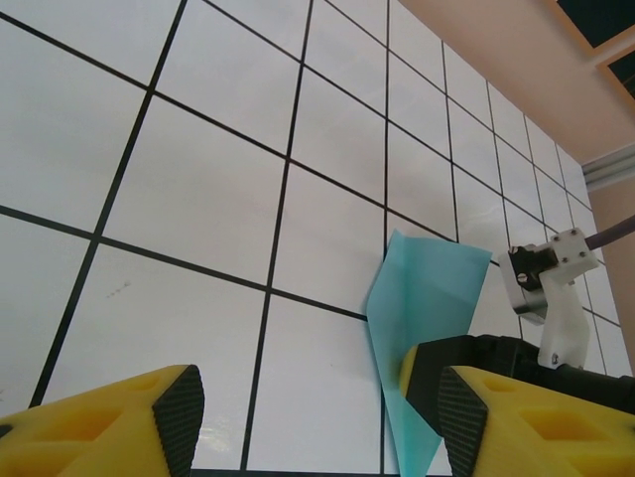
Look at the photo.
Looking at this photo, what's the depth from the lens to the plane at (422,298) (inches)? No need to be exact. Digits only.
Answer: 12
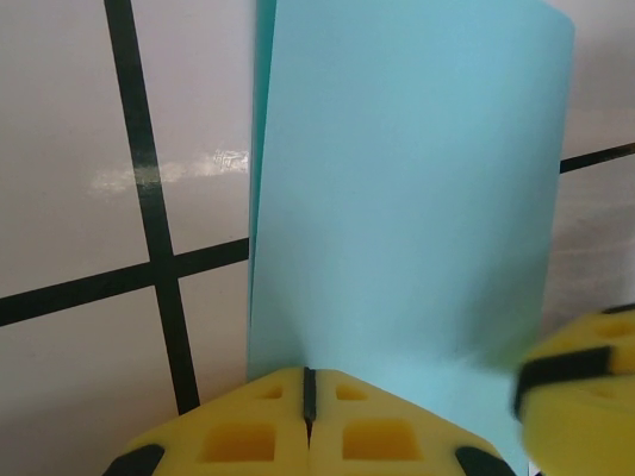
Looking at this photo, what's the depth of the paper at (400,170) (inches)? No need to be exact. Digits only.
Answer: 4
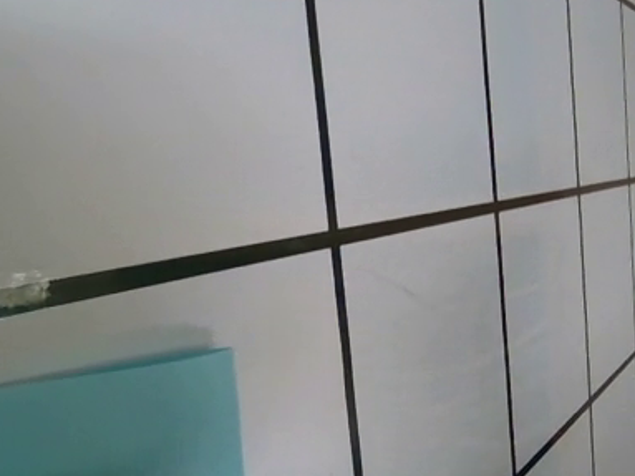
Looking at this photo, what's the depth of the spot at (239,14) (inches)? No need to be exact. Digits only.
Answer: 5
